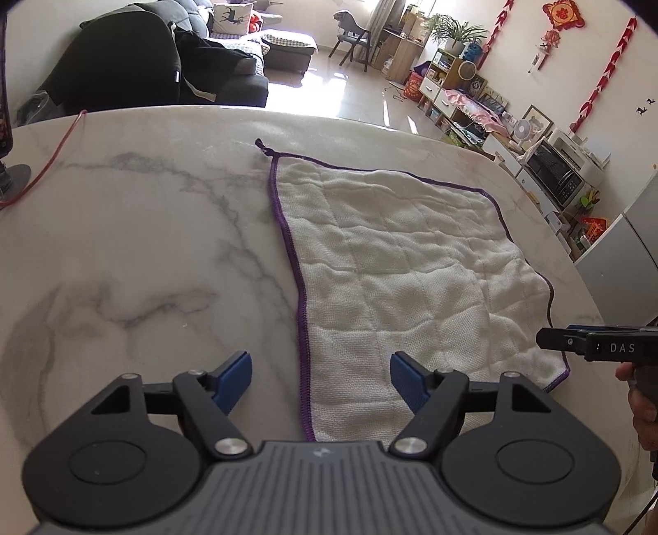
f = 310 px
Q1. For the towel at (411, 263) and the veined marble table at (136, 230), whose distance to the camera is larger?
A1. towel

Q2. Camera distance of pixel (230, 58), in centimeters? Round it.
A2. 83

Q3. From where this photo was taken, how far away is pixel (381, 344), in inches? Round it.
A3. 7

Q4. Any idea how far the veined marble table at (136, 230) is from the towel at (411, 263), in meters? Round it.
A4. 0.21

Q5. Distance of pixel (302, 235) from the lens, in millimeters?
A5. 228

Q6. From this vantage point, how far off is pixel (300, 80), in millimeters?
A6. 2468

